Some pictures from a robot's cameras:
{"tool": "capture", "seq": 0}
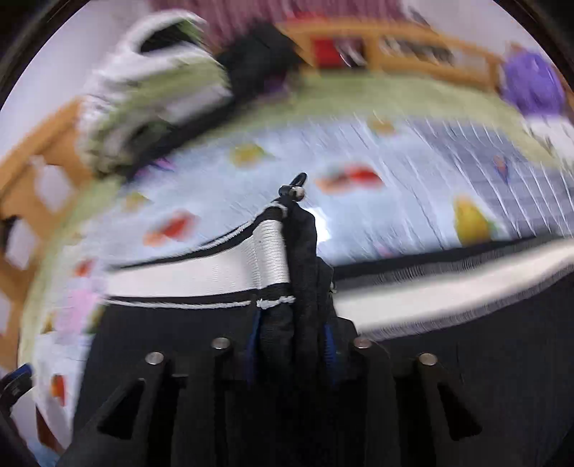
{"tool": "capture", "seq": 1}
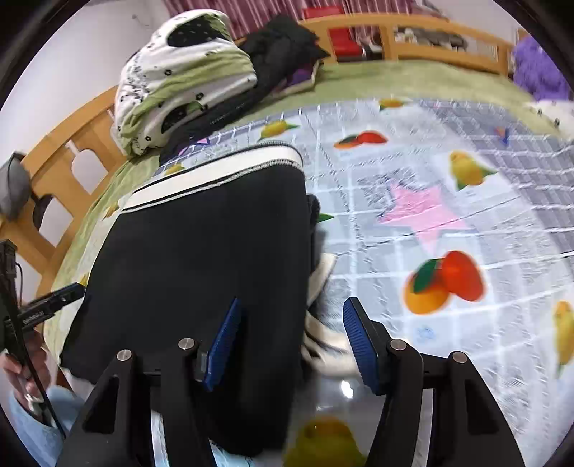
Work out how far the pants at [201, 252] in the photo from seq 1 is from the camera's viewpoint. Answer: About 17.0 centimeters.
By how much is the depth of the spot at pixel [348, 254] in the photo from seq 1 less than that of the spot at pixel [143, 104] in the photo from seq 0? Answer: 18.2 centimeters.
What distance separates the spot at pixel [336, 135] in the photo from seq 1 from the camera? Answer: About 32.3 centimeters.
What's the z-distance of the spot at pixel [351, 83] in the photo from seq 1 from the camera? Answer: About 51.7 centimeters.
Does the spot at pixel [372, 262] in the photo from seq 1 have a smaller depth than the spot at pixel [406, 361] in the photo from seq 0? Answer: Nope.
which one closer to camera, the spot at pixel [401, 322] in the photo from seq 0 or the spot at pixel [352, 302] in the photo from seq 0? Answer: The spot at pixel [401, 322] in the photo from seq 0.
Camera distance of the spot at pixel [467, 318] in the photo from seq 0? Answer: About 13.1 centimeters.
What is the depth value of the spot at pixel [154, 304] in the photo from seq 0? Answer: About 18.8 centimeters.
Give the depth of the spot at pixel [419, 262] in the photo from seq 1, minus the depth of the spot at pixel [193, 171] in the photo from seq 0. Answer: -20.2 centimeters.
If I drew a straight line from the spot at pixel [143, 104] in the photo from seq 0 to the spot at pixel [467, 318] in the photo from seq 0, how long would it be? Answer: About 70.7 centimeters.
